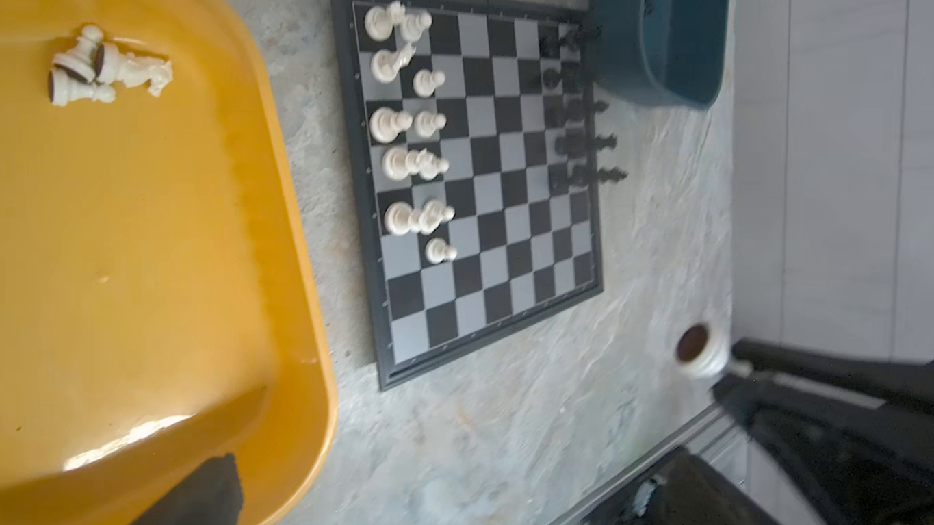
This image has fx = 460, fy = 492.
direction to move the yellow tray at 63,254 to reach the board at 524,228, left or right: right
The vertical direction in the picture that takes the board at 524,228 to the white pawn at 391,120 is up.
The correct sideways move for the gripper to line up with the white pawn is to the left.
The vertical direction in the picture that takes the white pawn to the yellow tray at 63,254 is down.
